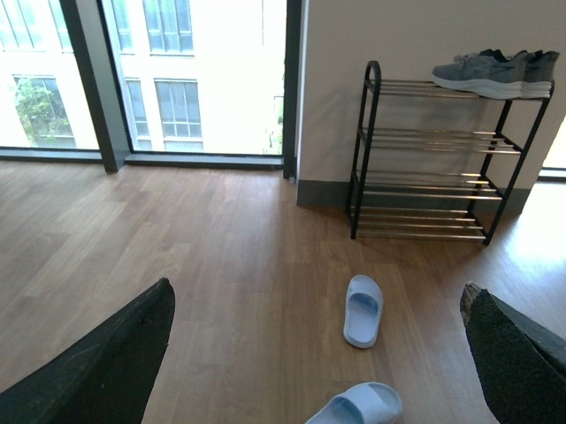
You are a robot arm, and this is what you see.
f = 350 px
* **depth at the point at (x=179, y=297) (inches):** 35.5
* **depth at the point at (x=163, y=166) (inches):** 63.8
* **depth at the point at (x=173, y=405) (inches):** 26.2
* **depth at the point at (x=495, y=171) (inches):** 48.3
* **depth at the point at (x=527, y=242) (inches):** 43.8
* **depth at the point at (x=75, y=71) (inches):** 65.8
